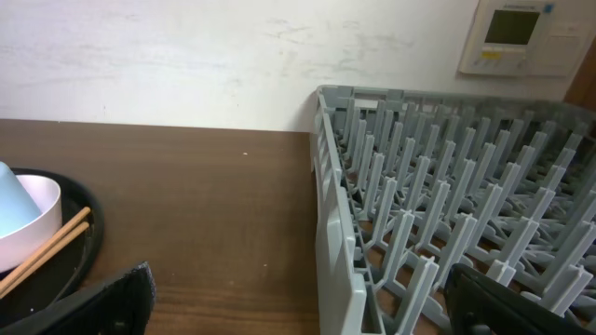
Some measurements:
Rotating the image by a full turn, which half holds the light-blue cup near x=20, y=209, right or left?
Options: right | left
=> left
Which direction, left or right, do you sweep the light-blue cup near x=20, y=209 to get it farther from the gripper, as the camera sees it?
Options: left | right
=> left
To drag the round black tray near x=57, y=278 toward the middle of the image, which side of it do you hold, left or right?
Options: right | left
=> right
